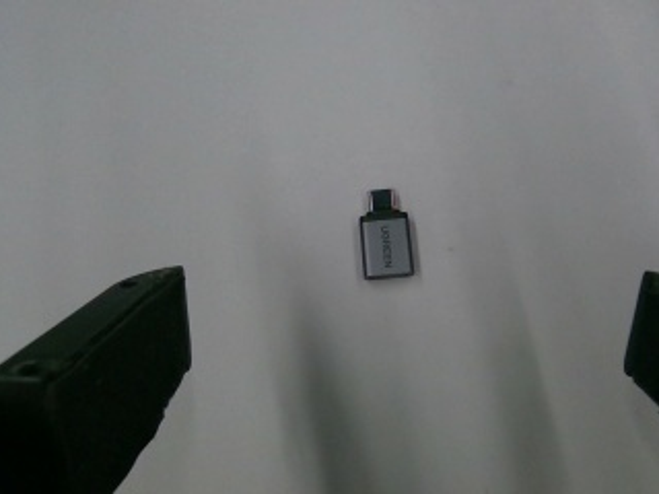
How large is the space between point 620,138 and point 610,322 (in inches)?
2.27

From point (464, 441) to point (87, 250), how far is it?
127 millimetres

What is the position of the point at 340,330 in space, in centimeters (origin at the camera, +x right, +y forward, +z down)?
(0.4, 13.1, 2.4)

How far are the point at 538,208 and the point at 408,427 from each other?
7.5 cm

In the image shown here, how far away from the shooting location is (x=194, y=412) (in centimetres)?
13.1

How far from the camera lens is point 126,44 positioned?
161 mm

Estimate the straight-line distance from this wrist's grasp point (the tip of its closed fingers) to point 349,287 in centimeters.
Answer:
2.6

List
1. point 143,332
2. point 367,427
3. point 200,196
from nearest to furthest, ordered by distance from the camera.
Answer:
1. point 143,332
2. point 367,427
3. point 200,196

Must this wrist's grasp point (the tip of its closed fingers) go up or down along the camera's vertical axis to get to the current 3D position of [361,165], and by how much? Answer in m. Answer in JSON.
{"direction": "up", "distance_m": 0.032}

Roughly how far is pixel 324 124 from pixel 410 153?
3.0 centimetres

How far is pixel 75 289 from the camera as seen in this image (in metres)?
0.14

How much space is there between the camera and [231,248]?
0.462ft

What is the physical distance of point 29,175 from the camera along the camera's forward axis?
0.15m

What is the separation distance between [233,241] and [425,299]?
61 mm

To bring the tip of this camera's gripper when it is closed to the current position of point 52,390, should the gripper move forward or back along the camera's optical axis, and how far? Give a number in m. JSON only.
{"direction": "back", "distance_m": 0.056}

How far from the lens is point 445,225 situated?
0.13 m

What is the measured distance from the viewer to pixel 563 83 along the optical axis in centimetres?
13.9

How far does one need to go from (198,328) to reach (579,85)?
142mm

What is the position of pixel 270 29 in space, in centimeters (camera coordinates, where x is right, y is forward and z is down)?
(-2.0, 15.6, -7.5)

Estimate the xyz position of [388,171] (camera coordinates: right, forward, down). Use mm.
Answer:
(19, 140, -24)

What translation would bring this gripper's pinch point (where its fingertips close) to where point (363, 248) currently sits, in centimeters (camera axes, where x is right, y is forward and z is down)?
(-0.7, 2.1, -0.6)

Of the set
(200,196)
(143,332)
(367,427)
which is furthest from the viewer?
(200,196)

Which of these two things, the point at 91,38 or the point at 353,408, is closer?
the point at 353,408

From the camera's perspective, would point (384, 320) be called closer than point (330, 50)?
Yes

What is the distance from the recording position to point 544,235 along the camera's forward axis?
130mm

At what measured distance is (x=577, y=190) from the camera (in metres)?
0.13

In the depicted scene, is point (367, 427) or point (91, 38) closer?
point (367, 427)
